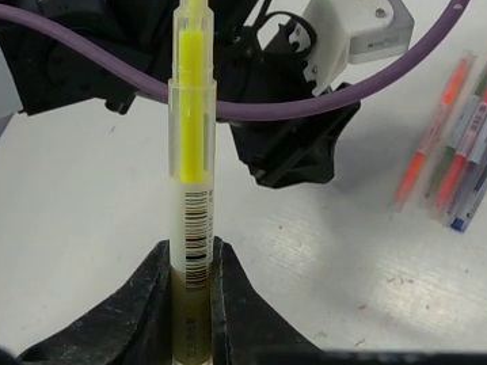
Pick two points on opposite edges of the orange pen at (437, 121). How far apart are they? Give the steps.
True span: about 14.7 cm
Endpoints: (398, 205), (470, 52)
Span in pixels = sqrt((470 - 398)^2 + (205 - 52)^2) = 169 px
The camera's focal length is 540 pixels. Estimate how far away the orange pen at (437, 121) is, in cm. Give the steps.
Distance from the camera = focal length * true span / span in pixels = 540 * 14.7 / 169 = 47.0 cm
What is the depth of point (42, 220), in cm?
66.3
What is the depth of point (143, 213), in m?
0.579
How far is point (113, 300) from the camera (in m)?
0.099
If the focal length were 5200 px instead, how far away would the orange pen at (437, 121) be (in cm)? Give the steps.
Distance from the camera = focal length * true span / span in pixels = 5200 * 14.7 / 169 = 452.3 cm
